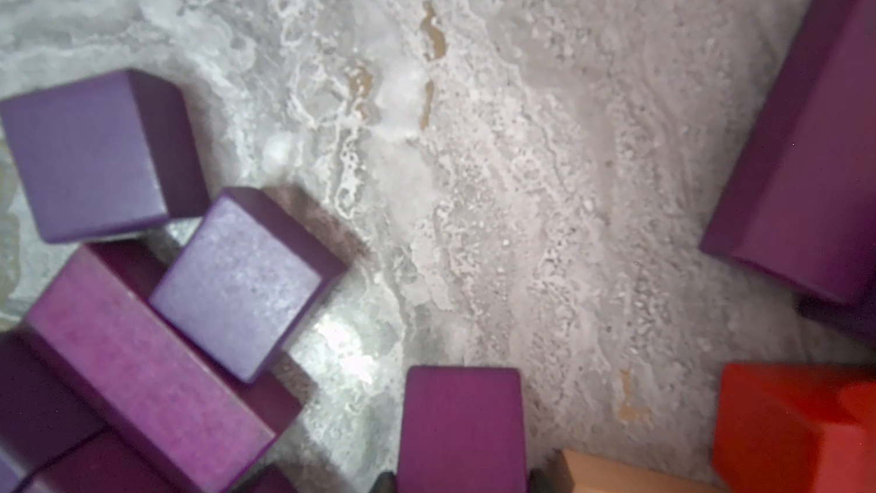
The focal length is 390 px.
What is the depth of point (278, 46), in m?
0.092
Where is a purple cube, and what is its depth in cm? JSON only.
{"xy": [102, 146], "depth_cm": 8.2}
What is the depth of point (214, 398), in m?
0.090
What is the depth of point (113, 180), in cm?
8.3
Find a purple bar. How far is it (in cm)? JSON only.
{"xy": [202, 424], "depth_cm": 9.1}
